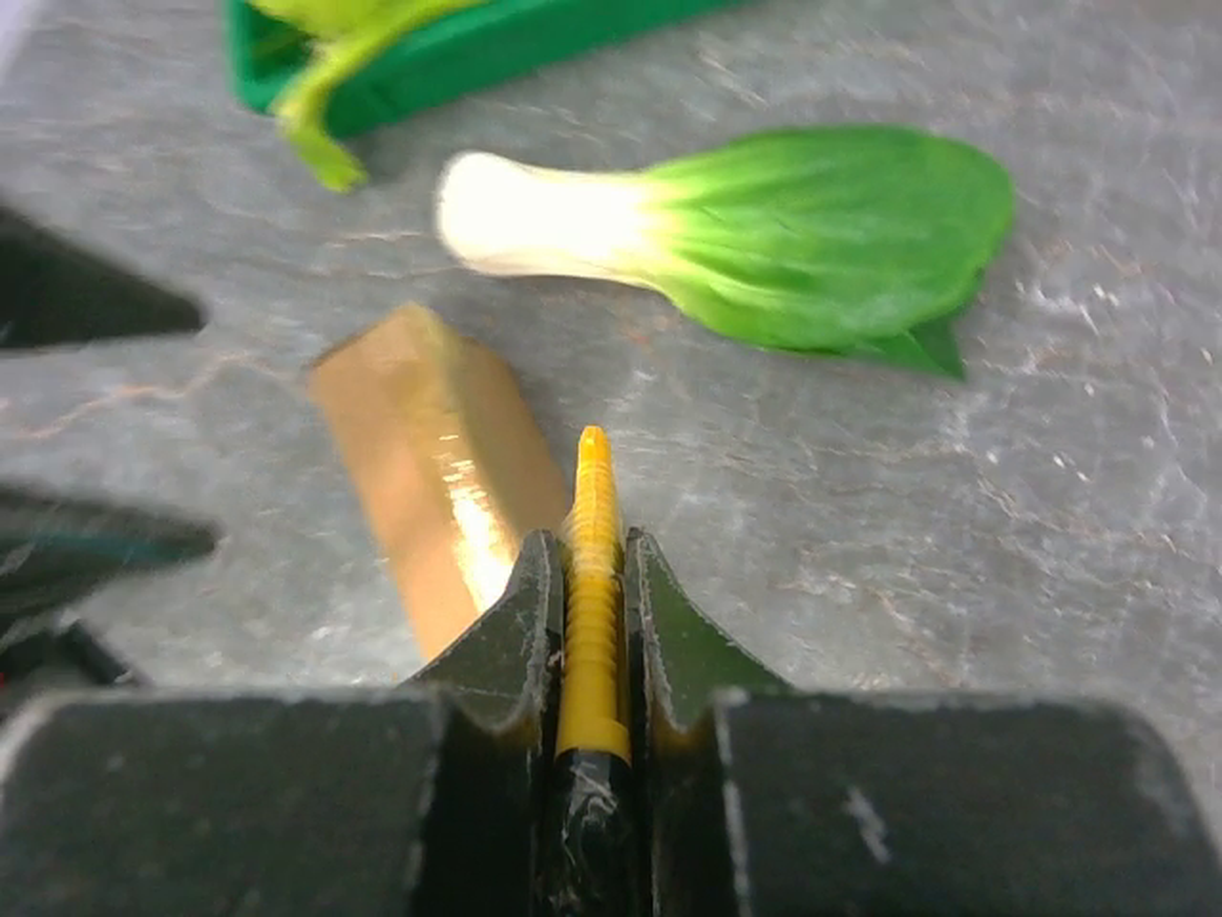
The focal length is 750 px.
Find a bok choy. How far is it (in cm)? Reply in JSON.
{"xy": [842, 239], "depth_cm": 27.4}
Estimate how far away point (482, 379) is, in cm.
31.3
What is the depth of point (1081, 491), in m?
0.31
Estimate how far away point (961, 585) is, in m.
0.31
